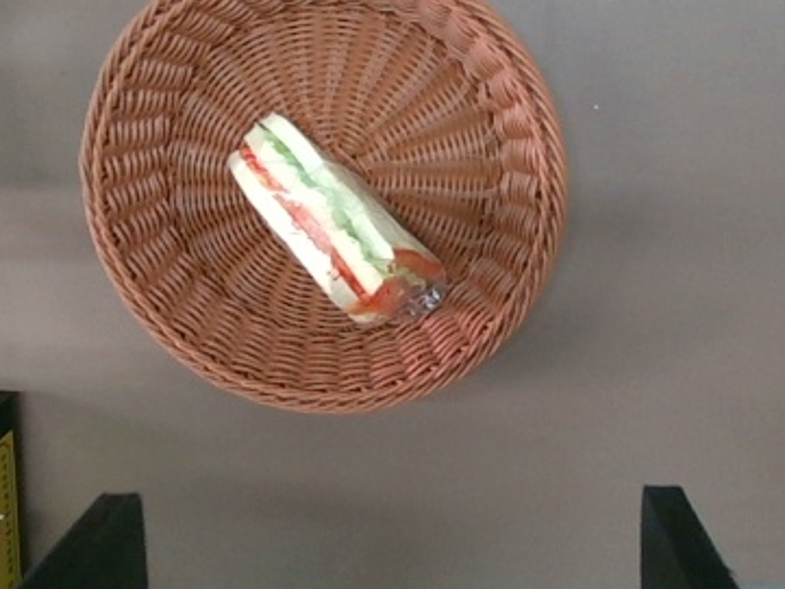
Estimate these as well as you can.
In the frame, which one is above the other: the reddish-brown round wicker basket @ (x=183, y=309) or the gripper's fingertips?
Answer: The reddish-brown round wicker basket @ (x=183, y=309).
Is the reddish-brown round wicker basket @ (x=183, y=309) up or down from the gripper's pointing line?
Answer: Down.
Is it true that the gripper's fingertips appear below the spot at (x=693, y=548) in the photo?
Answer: No.
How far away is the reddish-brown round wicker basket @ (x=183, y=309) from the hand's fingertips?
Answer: Roughly 41.7 centimetres.
